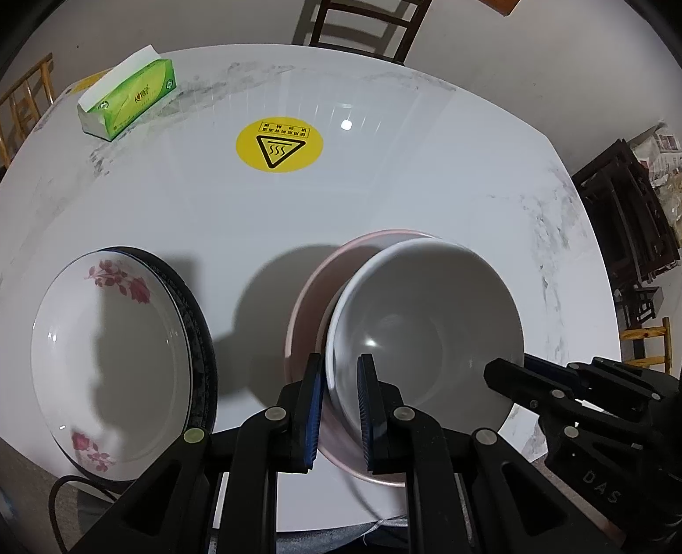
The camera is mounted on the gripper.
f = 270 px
Let me know the depth of the yellow warning sticker near (279, 143).
1: 268 millimetres
2: 479 millimetres
-> 1
Estimate the depth separation of the white bowl near (424, 319) relative to the pink bowl near (310, 297).
1: 33 millimetres
2: 58 millimetres
3: 18 millimetres
-> 1
Please identify which of the dark-rimmed plate near (199, 327) and the white marble table near (388, 179) is nearest the camera.
1: the white marble table
2: the dark-rimmed plate
-> 2
Could you estimate how far point (209, 417) is from the camera?
1: 78 millimetres
2: 141 millimetres
-> 2
How much depth separates point (233, 243) from point (549, 227)?
1: 133 millimetres
2: 95 millimetres
-> 1
Determine the distance from the yellow warning sticker near (279, 143) to the pink bowl near (310, 297).
1: 214 millimetres
2: 331 millimetres
-> 1
So how far away from us is point (373, 81) in this picture?
1: 172 millimetres
2: 367 millimetres
-> 2
